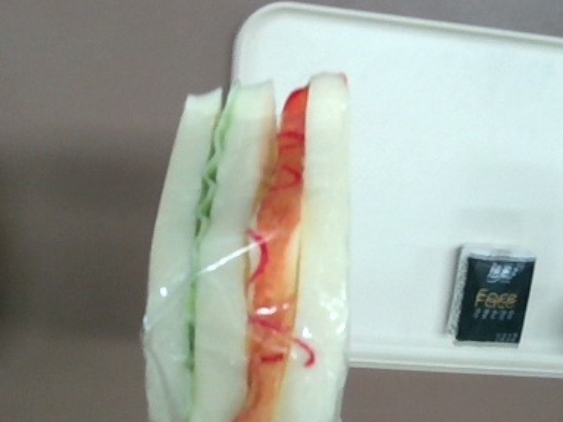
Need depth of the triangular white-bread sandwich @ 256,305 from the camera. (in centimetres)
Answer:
The triangular white-bread sandwich @ 256,305 appears at a camera distance of 11.3 cm.
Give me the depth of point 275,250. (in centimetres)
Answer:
Along the camera's viewing axis, point 275,250 is 11.7 cm out.
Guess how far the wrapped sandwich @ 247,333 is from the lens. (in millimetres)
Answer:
The wrapped sandwich @ 247,333 sits 111 mm from the camera.
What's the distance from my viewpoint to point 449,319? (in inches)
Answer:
From the viewpoint of this photo, point 449,319 is 17.7 in away.
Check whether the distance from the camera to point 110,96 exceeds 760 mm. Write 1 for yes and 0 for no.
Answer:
0
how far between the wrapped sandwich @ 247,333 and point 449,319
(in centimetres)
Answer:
Between the wrapped sandwich @ 247,333 and point 449,319, the distance is 37.2 cm.
